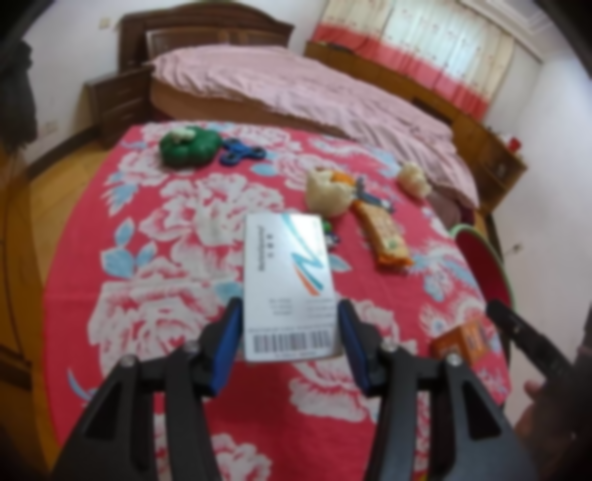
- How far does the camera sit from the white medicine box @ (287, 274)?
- Roughly 12.0 centimeters.
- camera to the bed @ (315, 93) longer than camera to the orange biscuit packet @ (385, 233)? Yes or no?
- Yes.
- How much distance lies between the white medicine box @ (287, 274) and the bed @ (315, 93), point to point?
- Roughly 101.1 centimeters.
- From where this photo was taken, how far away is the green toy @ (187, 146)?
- Roughly 25.7 centimeters.
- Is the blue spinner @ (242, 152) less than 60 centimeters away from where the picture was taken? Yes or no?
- Yes.
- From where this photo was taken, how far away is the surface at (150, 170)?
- Roughly 25.1 centimeters.
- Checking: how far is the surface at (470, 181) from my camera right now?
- Roughly 65.1 centimeters.
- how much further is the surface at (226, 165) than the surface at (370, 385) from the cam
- Roughly 22.5 centimeters.
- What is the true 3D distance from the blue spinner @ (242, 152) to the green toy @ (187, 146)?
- Roughly 8.2 centimeters.
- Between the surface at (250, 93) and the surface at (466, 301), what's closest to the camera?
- The surface at (466, 301).
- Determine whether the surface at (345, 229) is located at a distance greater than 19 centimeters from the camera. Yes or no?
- Yes.
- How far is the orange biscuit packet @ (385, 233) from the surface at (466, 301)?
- Roughly 16.2 centimeters.
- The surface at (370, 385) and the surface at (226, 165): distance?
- Roughly 29.8 centimeters.
